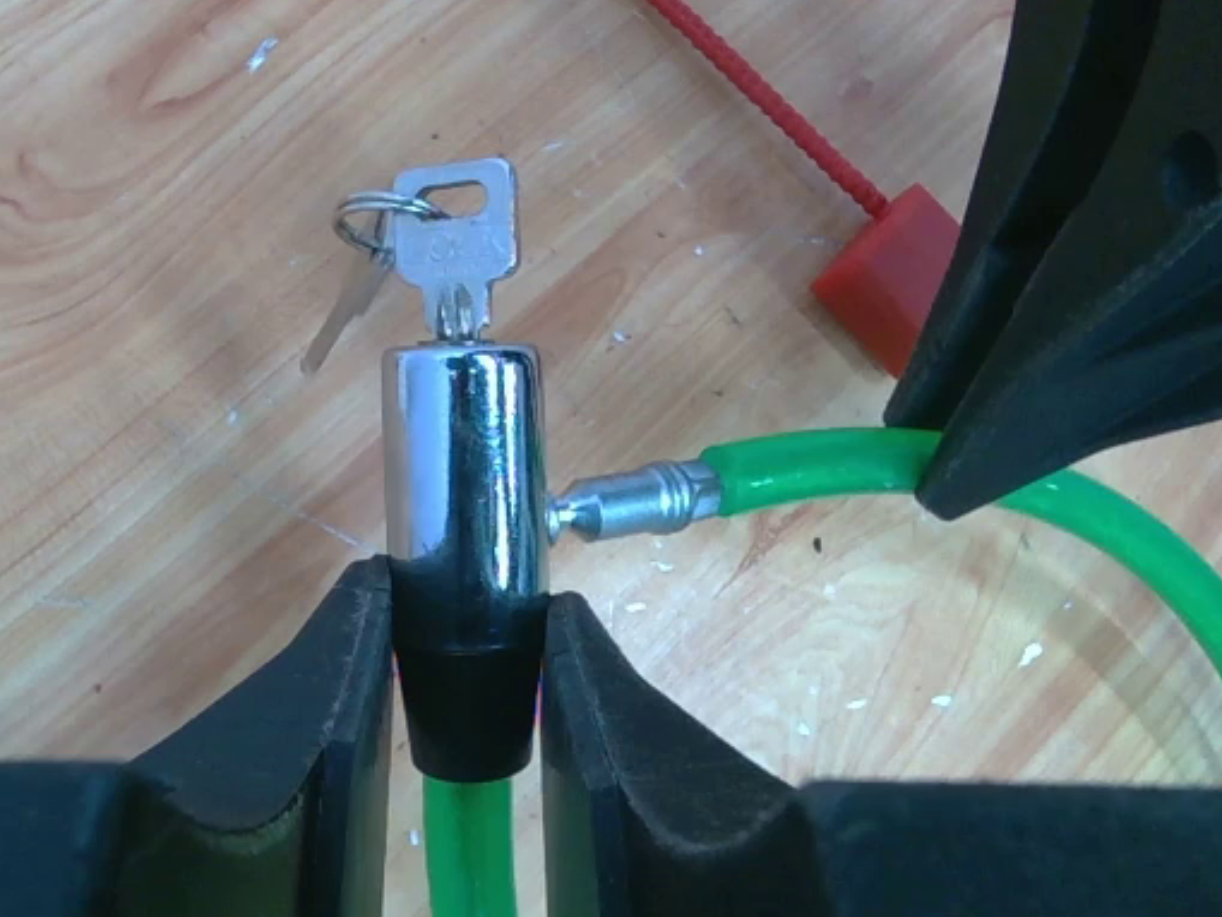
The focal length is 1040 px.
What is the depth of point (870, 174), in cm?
25.0
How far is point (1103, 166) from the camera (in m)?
0.125
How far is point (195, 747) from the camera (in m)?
0.086
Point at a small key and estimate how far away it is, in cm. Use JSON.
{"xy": [450, 250], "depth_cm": 13.7}
